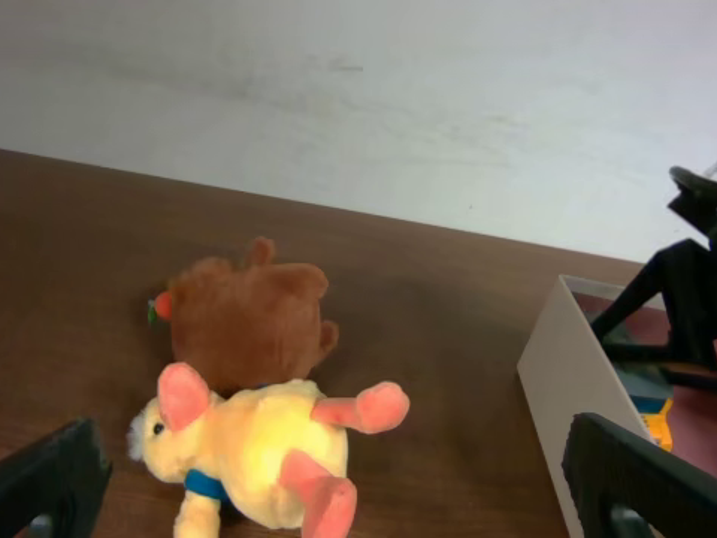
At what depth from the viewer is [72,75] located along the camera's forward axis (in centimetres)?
55.7

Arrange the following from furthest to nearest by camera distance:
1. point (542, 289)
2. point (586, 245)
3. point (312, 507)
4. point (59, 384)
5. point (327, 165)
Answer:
point (586, 245), point (327, 165), point (542, 289), point (59, 384), point (312, 507)

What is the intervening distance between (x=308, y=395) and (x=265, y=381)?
0.187ft

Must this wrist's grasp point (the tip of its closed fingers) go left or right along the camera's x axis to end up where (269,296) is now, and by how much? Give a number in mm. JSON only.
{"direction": "left", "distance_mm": 50}

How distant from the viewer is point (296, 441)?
0.22 m

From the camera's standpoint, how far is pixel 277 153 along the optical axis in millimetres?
595

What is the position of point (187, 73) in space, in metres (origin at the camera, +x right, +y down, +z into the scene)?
(-0.198, -0.226, 0.553)

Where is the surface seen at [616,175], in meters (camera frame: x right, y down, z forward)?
(0.313, -0.114, 0.598)

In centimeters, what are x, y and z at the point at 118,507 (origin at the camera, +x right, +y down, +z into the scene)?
(-12.4, 12.3, 24.3)

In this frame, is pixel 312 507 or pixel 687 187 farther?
pixel 687 187

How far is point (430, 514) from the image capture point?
0.28m

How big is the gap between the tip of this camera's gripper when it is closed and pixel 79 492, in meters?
0.05

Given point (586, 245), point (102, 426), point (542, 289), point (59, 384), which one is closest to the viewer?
point (102, 426)

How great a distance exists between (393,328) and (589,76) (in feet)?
1.20

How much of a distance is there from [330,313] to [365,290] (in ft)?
0.18

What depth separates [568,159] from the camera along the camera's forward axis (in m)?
0.59

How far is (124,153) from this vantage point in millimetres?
601

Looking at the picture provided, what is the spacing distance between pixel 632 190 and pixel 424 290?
31.9 centimetres

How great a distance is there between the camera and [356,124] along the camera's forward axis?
576mm

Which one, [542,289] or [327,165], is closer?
[542,289]

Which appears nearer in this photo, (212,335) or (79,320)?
(212,335)

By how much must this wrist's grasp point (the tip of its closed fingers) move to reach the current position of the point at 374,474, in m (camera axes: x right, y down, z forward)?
(0.014, 0.090, 0.197)

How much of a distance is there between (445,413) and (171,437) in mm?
191

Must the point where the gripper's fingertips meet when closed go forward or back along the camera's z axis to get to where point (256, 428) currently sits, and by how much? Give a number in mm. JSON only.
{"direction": "forward", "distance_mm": 127}

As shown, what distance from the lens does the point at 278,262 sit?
1.592 ft

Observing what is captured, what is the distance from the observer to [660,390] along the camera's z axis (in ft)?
1.02

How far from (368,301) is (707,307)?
262 millimetres
